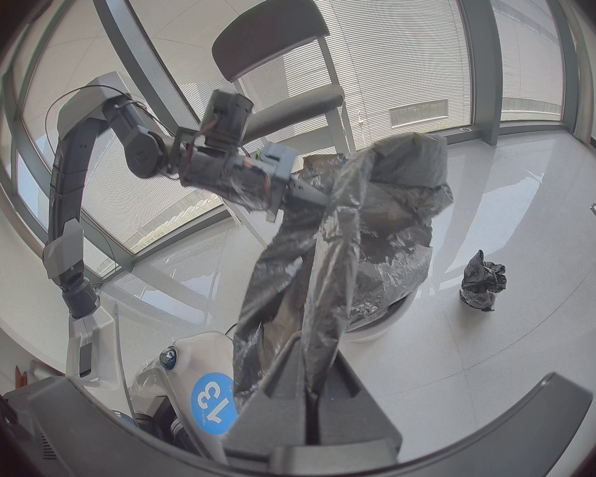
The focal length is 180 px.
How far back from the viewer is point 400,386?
0.282 m

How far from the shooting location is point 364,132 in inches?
29.94

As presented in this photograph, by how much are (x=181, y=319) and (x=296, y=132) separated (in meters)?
0.906

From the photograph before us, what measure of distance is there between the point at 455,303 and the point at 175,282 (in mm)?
1266

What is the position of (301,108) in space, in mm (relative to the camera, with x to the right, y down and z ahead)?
(4, -222, 258)

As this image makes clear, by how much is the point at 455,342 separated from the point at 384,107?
95.3cm

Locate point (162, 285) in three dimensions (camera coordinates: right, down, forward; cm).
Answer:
(-86.7, 29.6, 93.7)

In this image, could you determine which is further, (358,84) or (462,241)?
(358,84)

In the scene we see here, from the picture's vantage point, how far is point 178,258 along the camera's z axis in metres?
1.030

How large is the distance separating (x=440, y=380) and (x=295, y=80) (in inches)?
40.67

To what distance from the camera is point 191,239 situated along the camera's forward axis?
1.093 m

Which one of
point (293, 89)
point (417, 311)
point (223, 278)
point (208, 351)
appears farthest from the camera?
point (223, 278)

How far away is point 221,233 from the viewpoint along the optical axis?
980 millimetres

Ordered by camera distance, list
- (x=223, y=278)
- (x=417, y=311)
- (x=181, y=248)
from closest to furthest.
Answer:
(x=417, y=311) → (x=223, y=278) → (x=181, y=248)

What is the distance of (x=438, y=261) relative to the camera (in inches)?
16.33

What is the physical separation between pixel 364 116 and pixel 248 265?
882 millimetres

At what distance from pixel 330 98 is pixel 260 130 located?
13.9cm

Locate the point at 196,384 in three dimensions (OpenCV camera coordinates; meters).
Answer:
(-0.174, 0.242, 0.214)

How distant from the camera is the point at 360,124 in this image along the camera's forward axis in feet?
2.409

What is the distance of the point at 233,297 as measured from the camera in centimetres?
66.4

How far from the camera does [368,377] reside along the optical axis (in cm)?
32.7

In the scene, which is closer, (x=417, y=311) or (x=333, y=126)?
(x=333, y=126)

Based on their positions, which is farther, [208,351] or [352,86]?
[352,86]
